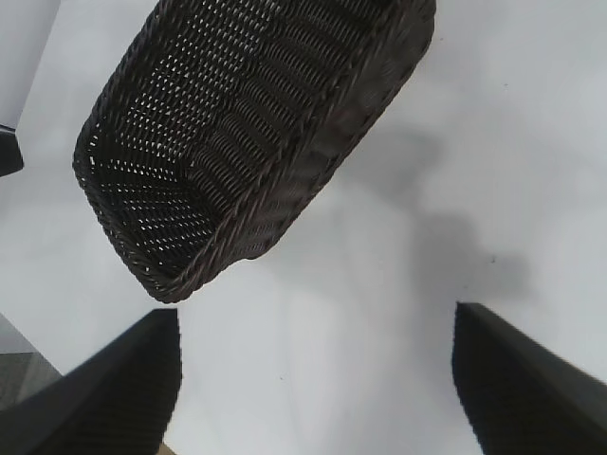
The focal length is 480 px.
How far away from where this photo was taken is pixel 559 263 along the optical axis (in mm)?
272

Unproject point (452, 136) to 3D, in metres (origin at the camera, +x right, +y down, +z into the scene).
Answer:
(0.095, -0.053, 0.318)

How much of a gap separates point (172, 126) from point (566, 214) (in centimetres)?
30.5

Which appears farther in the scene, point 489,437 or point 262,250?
point 262,250

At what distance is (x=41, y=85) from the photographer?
2.170 feet

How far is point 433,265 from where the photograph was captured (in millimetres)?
310

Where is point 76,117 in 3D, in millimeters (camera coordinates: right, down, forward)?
(-282, -124, 605)

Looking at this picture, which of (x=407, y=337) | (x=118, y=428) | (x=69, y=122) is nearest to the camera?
(x=118, y=428)

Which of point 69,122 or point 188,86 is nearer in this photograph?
point 188,86

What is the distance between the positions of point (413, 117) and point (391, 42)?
0.280 feet

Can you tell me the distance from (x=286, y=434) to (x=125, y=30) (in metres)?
0.48

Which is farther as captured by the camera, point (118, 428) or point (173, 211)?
point (173, 211)

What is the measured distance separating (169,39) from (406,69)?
18.2 centimetres

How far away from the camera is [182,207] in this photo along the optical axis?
41.2 cm

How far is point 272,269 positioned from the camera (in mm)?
380

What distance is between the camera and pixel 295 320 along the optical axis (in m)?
0.36

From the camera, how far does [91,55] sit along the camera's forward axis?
60.7cm

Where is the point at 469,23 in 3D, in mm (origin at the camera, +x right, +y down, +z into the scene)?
(108, -129, 324)

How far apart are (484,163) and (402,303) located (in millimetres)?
103

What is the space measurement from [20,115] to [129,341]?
2.326 ft

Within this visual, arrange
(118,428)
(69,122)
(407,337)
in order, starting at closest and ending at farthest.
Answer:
(118,428)
(407,337)
(69,122)

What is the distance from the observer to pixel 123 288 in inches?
19.95

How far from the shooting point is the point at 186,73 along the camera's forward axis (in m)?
0.40
